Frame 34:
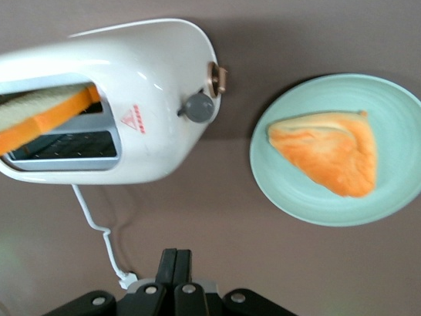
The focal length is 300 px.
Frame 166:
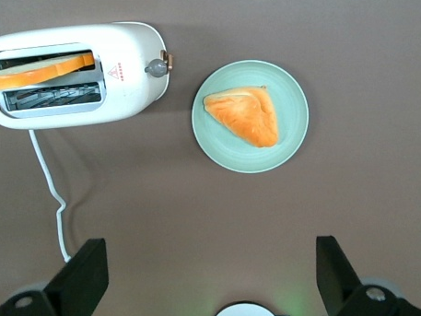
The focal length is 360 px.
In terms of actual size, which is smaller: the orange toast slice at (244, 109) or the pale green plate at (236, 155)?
orange toast slice
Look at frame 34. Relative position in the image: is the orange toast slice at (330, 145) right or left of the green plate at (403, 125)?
left
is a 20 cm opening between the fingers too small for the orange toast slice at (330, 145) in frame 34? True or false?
False
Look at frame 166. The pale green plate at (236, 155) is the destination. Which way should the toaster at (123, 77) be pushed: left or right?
right
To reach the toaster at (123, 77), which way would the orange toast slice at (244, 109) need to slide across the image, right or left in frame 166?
left
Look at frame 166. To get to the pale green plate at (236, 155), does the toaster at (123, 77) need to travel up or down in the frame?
down
